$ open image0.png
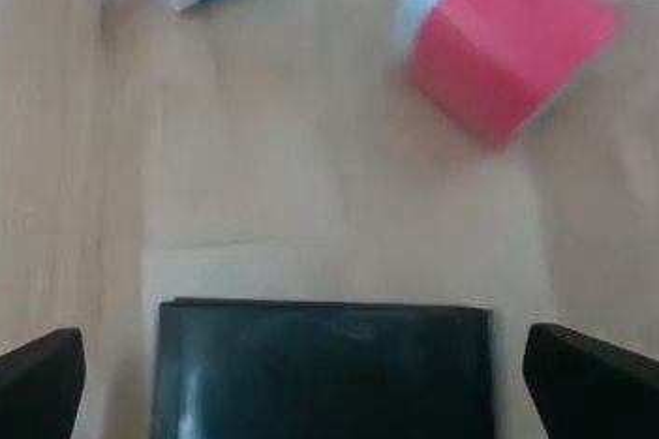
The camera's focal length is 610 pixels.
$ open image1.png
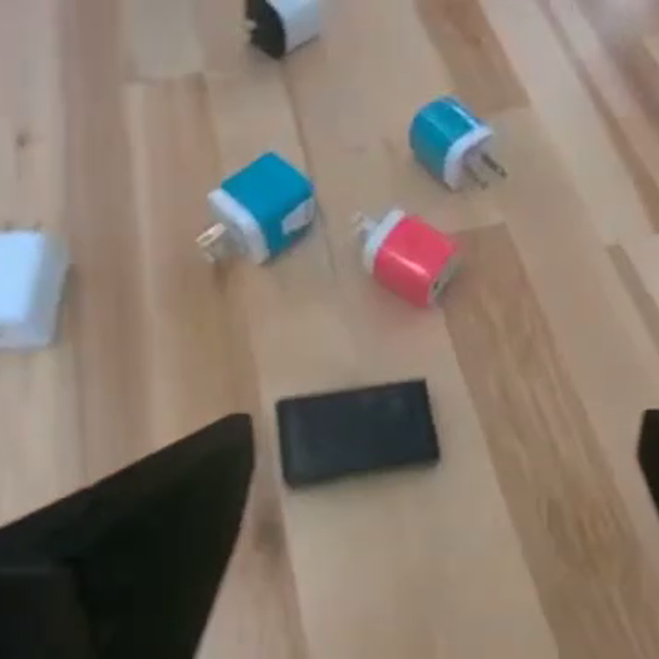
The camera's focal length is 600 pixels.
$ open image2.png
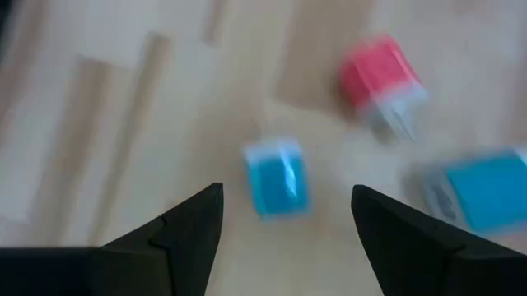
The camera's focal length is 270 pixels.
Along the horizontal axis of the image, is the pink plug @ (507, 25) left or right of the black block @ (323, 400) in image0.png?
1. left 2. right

2.

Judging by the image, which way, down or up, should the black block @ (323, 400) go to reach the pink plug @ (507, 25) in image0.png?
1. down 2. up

2.

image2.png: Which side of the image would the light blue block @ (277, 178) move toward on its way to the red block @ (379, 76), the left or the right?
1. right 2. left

1.

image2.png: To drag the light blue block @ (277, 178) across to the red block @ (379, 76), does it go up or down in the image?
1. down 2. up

2.

